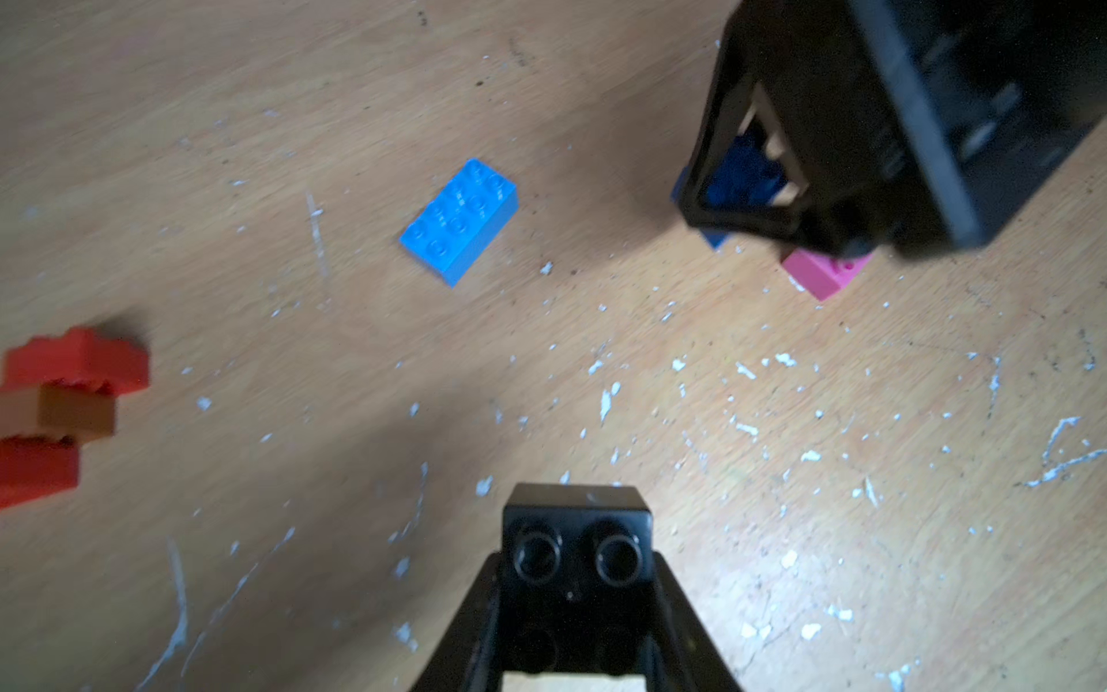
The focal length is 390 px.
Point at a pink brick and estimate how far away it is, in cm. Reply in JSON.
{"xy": [820, 272], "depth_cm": 21.3}
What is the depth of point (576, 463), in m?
0.197
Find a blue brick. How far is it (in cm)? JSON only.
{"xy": [474, 207], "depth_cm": 20.9}
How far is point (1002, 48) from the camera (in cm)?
6.7
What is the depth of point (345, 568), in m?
0.181
